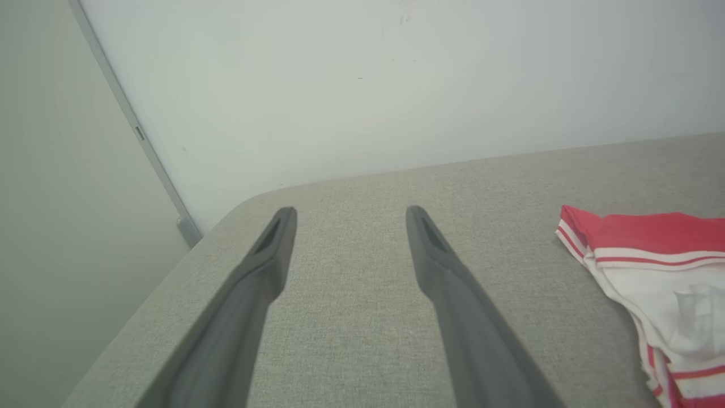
Q: depth of the surface at x=636, y=287
(Unit: inches)
A: about 8.1 inches
Q: depth of the surface at x=428, y=13
(Unit: inches)
A: about 21.1 inches
Q: depth of the surface at x=333, y=38
(Unit: inches)
A: about 22.8 inches
Q: depth of the surface at x=183, y=177
(Unit: inches)
A: about 31.8 inches
Q: depth of the surface at x=214, y=272
(Unit: inches)
A: about 14.0 inches
